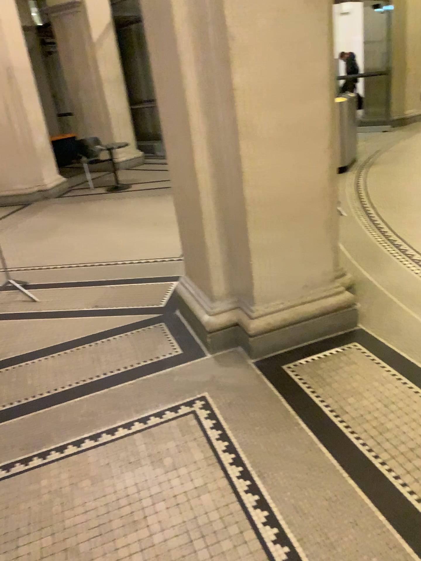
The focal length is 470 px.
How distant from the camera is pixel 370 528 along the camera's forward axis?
161 centimetres

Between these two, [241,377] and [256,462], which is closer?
[256,462]

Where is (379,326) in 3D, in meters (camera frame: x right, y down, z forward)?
(1.02, 0.31, 2.79)

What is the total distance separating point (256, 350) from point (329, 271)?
65 cm

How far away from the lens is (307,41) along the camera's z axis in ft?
7.36

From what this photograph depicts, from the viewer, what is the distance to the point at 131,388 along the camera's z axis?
8.49ft

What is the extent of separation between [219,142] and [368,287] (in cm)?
157

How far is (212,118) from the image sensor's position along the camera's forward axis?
2.39 m

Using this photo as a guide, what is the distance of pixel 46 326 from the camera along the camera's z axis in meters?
3.42

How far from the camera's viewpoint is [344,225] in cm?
457

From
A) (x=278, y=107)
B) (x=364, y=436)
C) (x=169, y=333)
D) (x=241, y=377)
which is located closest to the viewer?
(x=364, y=436)

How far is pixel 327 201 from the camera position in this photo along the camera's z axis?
2604 mm

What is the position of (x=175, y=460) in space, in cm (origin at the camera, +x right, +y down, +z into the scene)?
(-15, 81, 203)

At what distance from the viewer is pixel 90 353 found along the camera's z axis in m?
3.00

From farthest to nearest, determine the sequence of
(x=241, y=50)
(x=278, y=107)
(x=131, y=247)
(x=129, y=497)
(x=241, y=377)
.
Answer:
1. (x=131, y=247)
2. (x=241, y=377)
3. (x=278, y=107)
4. (x=241, y=50)
5. (x=129, y=497)

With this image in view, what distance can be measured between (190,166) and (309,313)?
3.57 feet

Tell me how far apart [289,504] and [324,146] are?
173cm

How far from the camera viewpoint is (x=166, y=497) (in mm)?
1855

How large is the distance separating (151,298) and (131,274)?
0.62 m

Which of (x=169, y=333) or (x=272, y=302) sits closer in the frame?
(x=272, y=302)

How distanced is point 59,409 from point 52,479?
500 millimetres

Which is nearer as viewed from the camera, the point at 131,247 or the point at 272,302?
the point at 272,302

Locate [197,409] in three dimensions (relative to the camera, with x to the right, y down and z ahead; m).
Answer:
(-0.06, 0.67, 2.32)
